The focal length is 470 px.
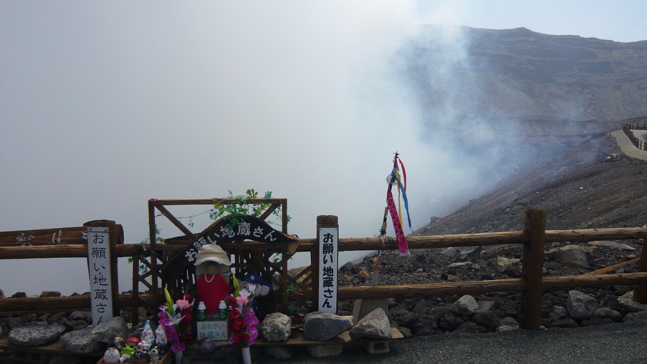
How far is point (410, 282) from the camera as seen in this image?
6.64m

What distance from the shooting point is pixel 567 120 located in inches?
1724

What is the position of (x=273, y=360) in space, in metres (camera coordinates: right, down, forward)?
(-0.40, 1.44, 3.80)

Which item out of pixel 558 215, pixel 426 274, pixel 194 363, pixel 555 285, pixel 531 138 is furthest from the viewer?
pixel 531 138

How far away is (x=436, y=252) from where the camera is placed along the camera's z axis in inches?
402

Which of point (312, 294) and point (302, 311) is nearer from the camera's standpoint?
point (312, 294)

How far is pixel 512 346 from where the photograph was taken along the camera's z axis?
159 inches

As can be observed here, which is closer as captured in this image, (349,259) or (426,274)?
(426,274)

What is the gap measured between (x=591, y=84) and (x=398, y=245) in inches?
2451

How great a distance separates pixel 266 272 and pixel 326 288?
0.53 m

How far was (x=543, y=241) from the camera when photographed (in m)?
4.29

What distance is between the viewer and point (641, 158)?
18688 mm

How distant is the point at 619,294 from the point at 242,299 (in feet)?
14.0

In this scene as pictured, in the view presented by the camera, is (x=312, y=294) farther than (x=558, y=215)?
No

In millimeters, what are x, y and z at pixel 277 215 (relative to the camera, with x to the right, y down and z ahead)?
(-399, 285, 4031)

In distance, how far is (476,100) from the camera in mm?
49531

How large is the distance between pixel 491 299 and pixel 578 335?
3.71 ft

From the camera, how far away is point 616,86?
5484cm

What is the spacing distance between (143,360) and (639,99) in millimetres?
59891

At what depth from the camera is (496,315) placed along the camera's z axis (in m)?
4.76

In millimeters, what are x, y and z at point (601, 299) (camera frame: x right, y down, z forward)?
(3049, 1287, 5156)

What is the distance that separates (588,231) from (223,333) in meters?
3.51

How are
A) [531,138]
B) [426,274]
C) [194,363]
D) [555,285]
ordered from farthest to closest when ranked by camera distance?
[531,138], [426,274], [555,285], [194,363]
